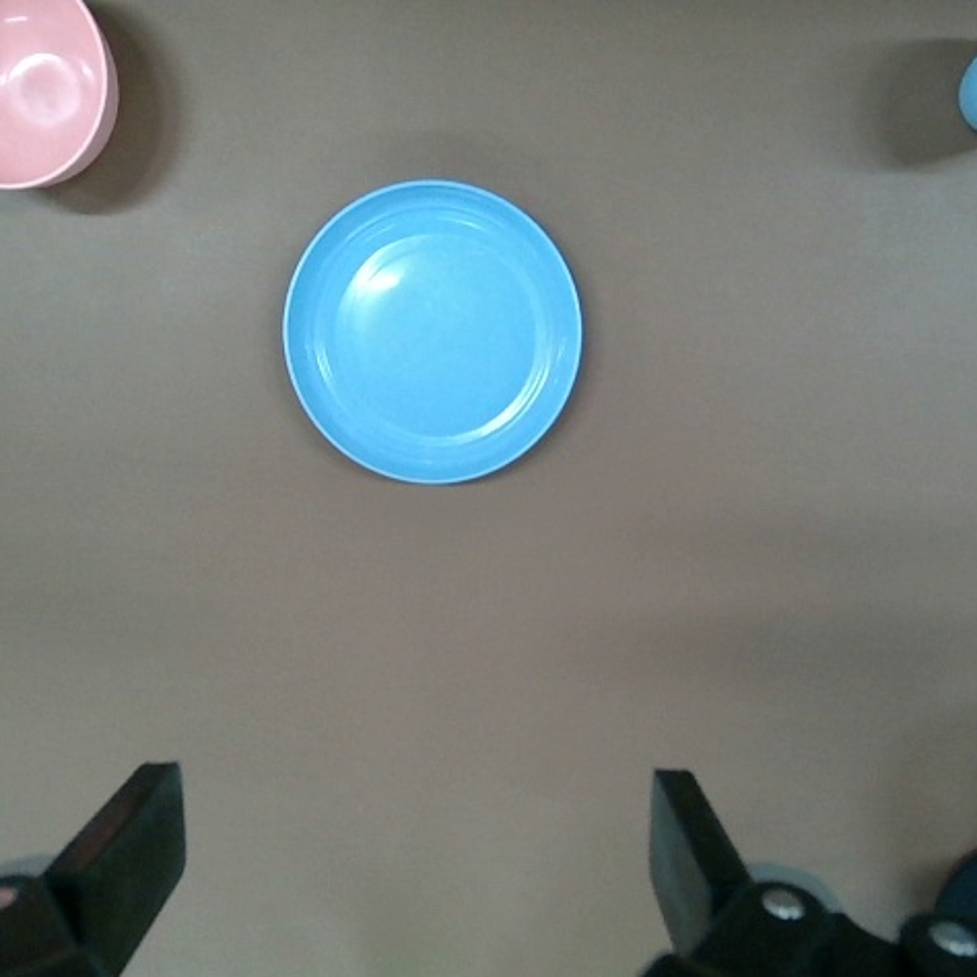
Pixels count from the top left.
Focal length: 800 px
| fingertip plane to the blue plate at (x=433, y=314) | 0.400 m |
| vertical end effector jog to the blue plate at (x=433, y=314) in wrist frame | up 0.140 m |
